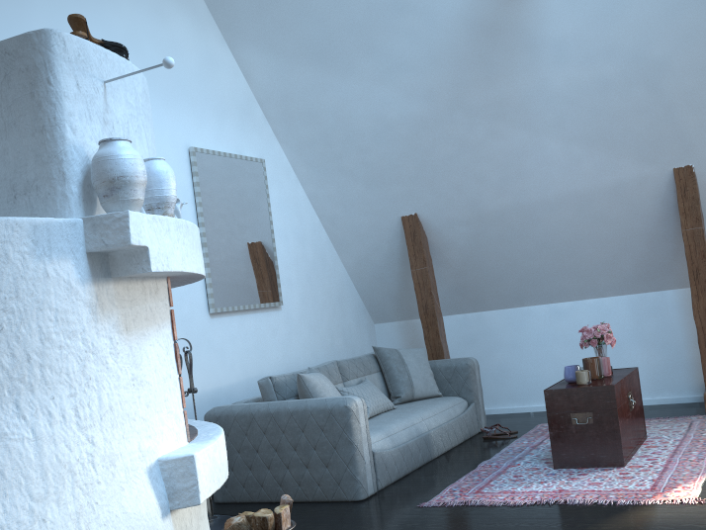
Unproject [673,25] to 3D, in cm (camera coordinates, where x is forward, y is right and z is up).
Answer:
(589, 212, 158)

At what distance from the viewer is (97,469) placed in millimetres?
3040

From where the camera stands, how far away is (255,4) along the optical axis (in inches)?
259

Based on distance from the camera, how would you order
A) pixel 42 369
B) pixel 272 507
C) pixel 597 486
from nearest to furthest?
pixel 42 369 → pixel 597 486 → pixel 272 507

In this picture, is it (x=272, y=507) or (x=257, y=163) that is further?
(x=257, y=163)

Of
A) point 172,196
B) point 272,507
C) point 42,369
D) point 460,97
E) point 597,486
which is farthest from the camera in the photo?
point 460,97

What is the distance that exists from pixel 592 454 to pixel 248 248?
116 inches

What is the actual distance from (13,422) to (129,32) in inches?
144

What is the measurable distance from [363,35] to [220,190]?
61.2 inches

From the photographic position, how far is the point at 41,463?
2.85 meters

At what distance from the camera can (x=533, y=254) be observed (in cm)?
749

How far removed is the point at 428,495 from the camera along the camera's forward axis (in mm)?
5052

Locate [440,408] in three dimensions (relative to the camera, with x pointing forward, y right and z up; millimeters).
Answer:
(6570, 658, -1083)

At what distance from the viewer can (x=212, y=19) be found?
22.1 feet

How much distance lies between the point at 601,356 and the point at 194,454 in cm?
338

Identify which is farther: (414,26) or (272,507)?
(414,26)

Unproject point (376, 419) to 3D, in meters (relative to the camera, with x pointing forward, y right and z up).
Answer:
(6.08, 0.16, -1.08)

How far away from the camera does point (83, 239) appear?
3198 mm

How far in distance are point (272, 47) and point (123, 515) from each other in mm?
4516

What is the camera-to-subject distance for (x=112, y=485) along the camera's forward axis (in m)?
3.08

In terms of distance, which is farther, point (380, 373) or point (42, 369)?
point (380, 373)

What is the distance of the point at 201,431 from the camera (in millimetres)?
4068

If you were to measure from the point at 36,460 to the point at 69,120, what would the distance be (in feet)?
4.10
